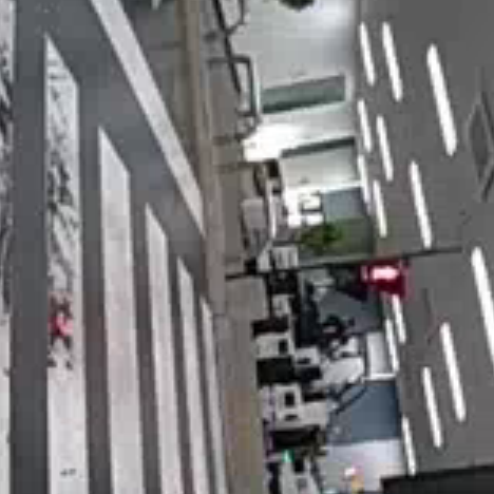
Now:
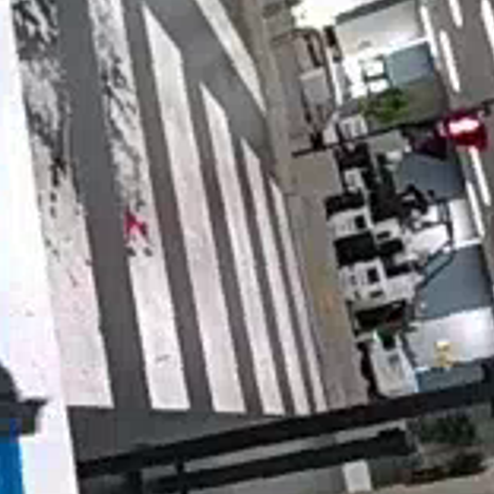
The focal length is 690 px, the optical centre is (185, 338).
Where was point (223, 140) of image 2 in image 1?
[159, 261]
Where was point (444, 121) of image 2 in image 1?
[368, 267]
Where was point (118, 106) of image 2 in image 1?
[61, 221]
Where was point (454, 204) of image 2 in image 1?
[372, 337]
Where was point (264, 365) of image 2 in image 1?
[171, 484]
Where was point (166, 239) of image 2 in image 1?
[89, 353]
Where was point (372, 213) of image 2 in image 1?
[294, 339]
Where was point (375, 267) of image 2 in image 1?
[292, 391]
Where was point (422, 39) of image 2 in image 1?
[357, 183]
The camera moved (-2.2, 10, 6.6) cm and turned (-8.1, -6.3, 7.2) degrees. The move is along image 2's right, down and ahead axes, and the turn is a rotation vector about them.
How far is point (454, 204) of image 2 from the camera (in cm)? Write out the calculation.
In image 1: (372, 337)
Lens distortion: small
Corrected for the turn = (372, 337) rotated by (8.1, 6.3, -7.2) degrees = (451, 207)
Parallax in x = 451 - 454 = -3 px, too small to triangulate
Depth ≈ 973.5 cm
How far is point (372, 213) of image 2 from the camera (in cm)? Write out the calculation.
In image 1: (294, 339)
Lens distortion: small
Corrected for the turn = (294, 339) rotated by (8.1, 6.3, -7.2) degrees = (368, 221)
Parallax in y = 221 - 213 = 8 px, too small to triangulate
Depth ≈ 941.1 cm
